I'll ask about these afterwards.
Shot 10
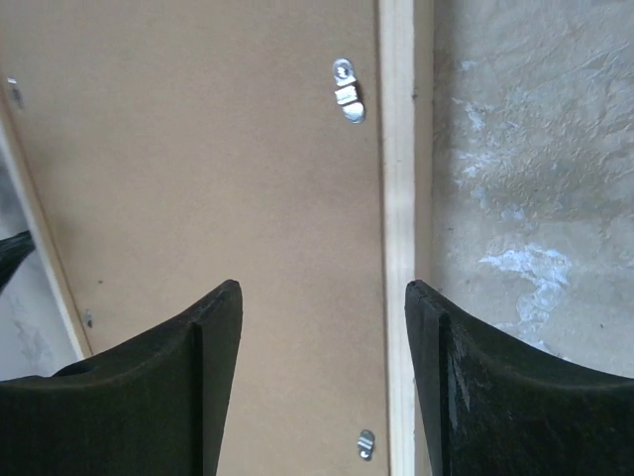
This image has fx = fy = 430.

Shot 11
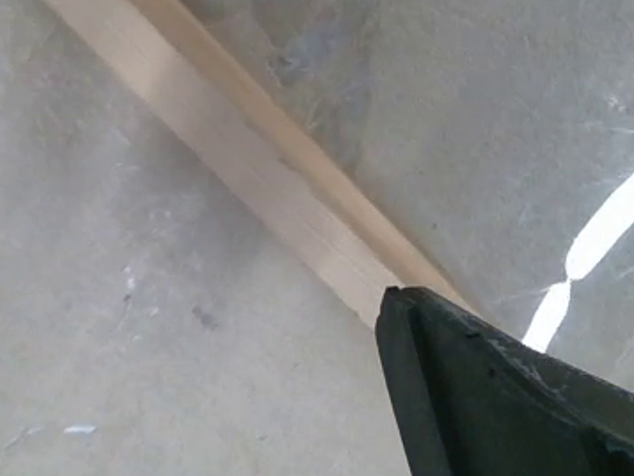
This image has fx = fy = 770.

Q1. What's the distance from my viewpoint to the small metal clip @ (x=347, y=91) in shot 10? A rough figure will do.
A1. 18 cm.

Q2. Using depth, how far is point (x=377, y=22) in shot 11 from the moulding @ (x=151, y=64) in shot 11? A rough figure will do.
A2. 6 cm.

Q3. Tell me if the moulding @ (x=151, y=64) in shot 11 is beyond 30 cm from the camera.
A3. No.

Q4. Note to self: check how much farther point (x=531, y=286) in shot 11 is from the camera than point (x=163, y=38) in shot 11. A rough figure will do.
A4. 3 cm.

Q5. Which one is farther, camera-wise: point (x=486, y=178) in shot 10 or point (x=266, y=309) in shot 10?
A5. Point (x=266, y=309) in shot 10.

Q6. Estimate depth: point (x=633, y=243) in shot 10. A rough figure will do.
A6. 15 cm.

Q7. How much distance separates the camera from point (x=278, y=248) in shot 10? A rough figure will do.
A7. 23 cm.

